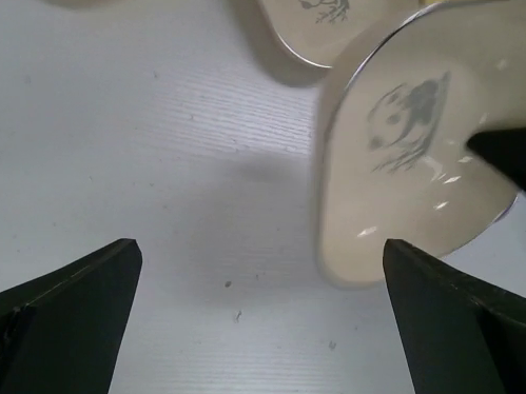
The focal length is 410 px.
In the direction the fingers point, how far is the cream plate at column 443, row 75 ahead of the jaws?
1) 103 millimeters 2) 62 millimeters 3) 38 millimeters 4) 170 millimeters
1) 103 millimeters
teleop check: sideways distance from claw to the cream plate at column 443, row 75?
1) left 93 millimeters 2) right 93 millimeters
2) right 93 millimeters
